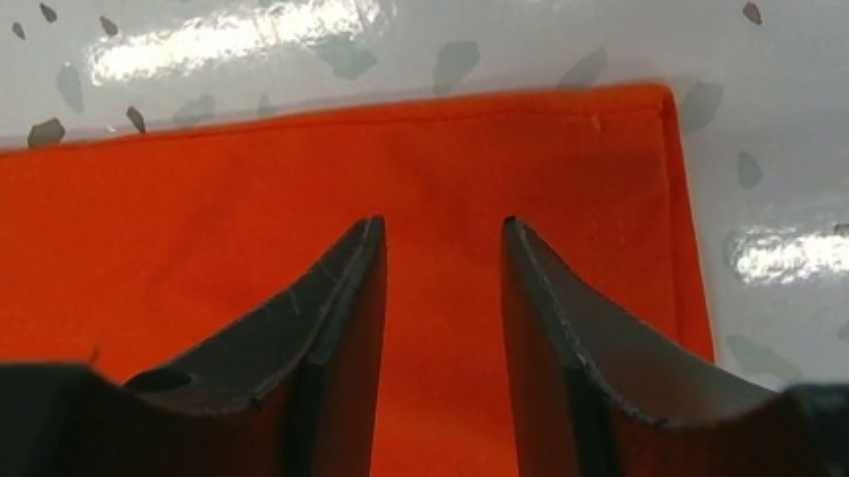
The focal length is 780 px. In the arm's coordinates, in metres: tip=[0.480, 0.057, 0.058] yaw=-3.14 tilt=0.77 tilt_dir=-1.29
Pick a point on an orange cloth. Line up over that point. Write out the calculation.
Orange cloth: pixel (111, 252)
Where the gripper would land: (488, 195)
Error right in the image: about -0.109 m
Error up in the image: about -0.022 m
Image right, in the arm's axes = (cos(yaw), sin(yaw)) = (cos(-3.14), sin(-3.14)) = (-1.000, -0.002)
Image up, in the arm's axes = (-sin(yaw), cos(yaw)) = (0.002, -1.000)
Move = error right * image right + error up * image up = -0.109 * (-1.000, -0.002) + (-0.022) * (0.002, -1.000) = (0.109, 0.022) m
New position = tip + move = (0.480, 0.057) + (0.109, 0.022) = (0.589, 0.079) m
Length of the move = sqrt(0.109^2 + 0.022^2) = 0.111 m
Lined up to begin with (within 0.02 m)? 0.111 >= 0.02, so no
